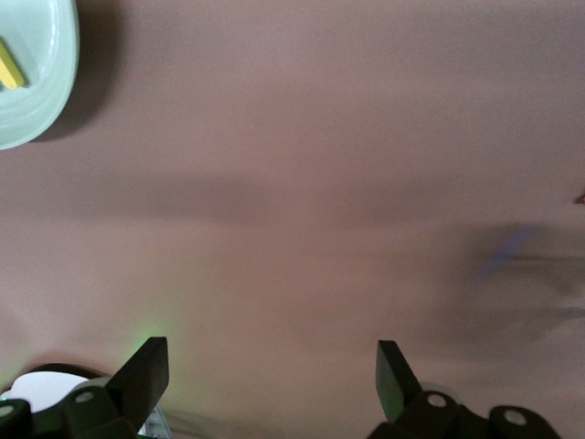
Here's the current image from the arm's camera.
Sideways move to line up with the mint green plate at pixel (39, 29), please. The horizontal offset in the image from the tool tip to the mint green plate is 14.0 cm left.
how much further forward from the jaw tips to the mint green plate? Depth-wise, along the approach, the mint green plate lies in front of the fingers by 5.8 cm.
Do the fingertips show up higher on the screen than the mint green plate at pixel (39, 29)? No.
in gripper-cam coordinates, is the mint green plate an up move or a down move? Pointing the TCP at the mint green plate means moving it in the image up.
